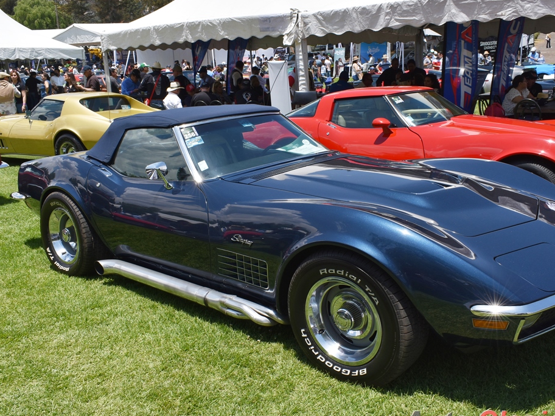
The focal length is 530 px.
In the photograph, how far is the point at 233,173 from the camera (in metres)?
3.52

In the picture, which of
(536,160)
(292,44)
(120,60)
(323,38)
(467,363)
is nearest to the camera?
(467,363)

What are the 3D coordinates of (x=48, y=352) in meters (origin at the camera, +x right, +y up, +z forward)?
(-1.42, -0.90, 3.38)

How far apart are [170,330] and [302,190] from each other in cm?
130

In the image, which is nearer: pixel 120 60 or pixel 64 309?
pixel 64 309

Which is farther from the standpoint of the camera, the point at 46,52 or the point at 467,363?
the point at 46,52

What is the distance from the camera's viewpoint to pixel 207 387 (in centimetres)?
287

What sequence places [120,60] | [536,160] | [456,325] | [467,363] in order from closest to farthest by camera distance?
1. [456,325]
2. [467,363]
3. [536,160]
4. [120,60]

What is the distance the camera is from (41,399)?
9.44 feet

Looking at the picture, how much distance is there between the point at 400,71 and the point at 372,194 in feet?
31.4

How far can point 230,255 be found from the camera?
317 cm

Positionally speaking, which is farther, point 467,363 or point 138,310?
point 138,310

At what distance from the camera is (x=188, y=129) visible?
3747 mm

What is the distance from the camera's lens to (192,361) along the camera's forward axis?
3.14 m

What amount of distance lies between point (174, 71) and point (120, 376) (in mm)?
11968

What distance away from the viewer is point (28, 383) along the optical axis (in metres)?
3.05

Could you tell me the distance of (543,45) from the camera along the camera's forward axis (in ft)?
157

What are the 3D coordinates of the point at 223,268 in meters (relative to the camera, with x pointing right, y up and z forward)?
(-0.33, -0.37, 3.25)

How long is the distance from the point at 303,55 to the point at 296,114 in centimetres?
322

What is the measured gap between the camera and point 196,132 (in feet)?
12.3

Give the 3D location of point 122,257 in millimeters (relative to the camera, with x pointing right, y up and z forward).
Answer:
(-1181, -376, 4106)

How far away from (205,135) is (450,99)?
6.81 metres

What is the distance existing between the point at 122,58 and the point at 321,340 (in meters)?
47.2
